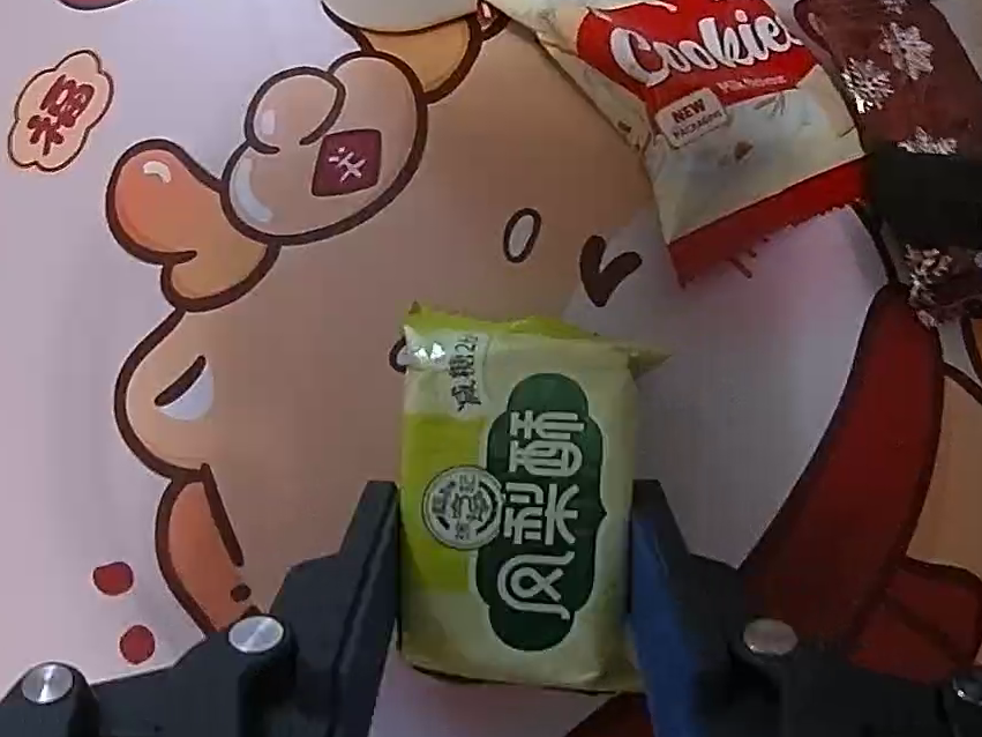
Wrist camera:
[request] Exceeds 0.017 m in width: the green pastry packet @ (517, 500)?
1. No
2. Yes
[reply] 2
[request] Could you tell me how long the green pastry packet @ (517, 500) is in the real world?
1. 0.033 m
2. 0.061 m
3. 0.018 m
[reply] 2
